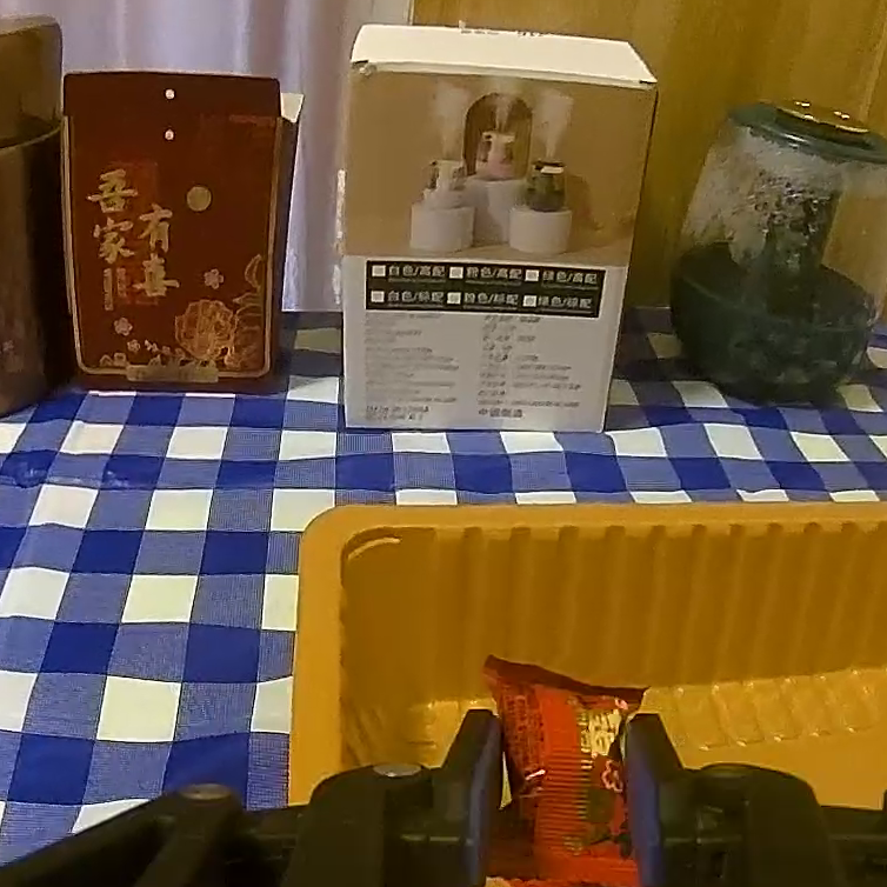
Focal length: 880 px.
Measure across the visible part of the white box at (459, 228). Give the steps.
Actual size ~ 13.2 cm
Opposite edges: (343, 223), (631, 236)
Apparent size = sqrt((631 - 343)**2 + (236 - 223)**2) = 288 px
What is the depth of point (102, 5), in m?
1.019
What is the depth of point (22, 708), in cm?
25.8
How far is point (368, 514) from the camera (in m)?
0.278
